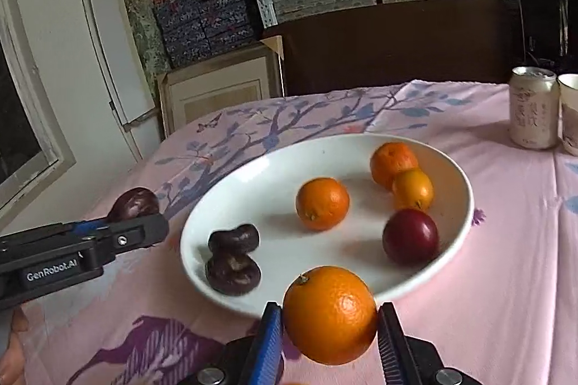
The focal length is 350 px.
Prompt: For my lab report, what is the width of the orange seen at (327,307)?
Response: 3.3 cm

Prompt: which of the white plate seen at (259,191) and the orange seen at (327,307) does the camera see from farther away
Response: the white plate

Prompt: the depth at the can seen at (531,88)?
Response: 31.1 cm

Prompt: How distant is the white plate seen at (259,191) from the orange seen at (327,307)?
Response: 27.4 cm

